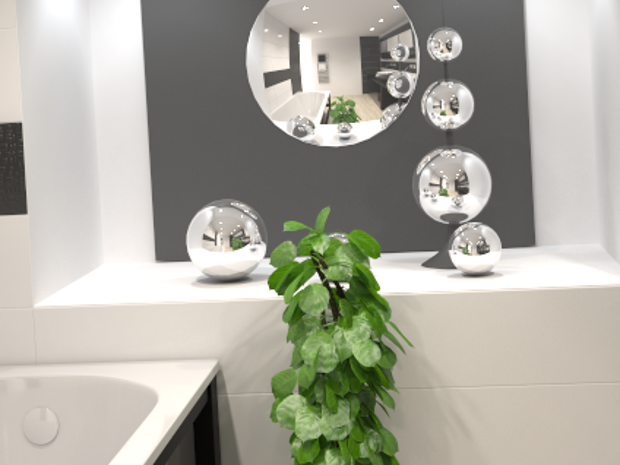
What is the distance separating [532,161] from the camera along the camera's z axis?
4578 mm

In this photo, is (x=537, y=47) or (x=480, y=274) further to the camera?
(x=537, y=47)

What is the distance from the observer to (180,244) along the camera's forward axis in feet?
15.4

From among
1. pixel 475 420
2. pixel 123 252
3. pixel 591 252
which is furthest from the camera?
pixel 123 252

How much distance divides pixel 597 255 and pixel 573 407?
0.70 meters

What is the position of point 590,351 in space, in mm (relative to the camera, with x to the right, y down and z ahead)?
(808, 340, 3795)

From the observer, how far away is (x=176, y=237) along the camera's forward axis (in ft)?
15.4

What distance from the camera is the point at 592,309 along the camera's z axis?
3.78 meters

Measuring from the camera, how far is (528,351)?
3812 millimetres

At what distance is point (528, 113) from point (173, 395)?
69.6 inches

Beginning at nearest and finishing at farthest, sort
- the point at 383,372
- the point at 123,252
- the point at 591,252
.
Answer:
the point at 383,372 < the point at 591,252 < the point at 123,252

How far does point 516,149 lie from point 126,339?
1549 millimetres

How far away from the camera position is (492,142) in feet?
15.0

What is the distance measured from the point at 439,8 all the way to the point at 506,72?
33 centimetres

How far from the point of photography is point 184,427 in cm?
344

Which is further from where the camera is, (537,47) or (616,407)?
(537,47)

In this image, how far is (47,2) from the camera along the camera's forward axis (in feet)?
13.6

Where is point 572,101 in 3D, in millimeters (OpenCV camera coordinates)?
(924, -460, 4540)

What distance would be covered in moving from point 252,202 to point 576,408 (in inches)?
56.3

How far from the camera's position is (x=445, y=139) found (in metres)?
4.57

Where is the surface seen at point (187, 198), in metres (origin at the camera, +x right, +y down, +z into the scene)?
(-0.44, -0.13, 4.68)

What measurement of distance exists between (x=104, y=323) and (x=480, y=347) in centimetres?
112

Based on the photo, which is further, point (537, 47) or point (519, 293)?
point (537, 47)
